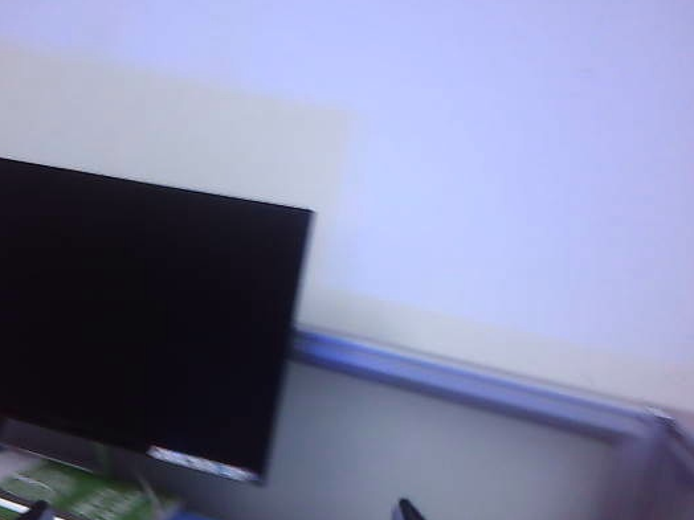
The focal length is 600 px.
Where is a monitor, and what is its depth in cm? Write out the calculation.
Location: (94, 302)
Opposite edges: (71, 433), (114, 178)
Size in the image = √((114 − 71)² + (433 − 178)²) = 259 px
True size ≈ 31.5 cm
Distance from the camera = focal length × true size ÷ size in the image = 600 × 31.5 ÷ 259 = 73.0 cm
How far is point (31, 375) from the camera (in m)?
0.75
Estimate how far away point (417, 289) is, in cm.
75.9
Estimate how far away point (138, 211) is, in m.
0.71
